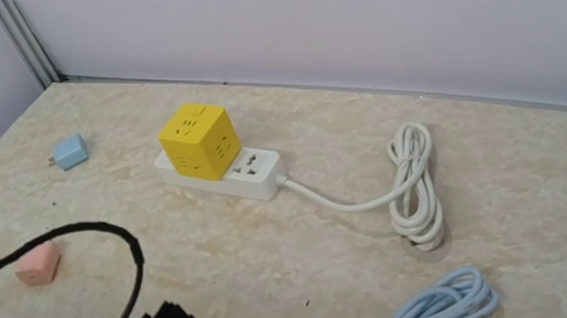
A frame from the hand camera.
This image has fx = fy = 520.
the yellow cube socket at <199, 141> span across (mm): 83
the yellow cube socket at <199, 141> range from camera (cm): 52.4
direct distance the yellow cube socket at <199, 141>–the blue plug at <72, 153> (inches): 10.8
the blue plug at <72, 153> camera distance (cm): 68.5
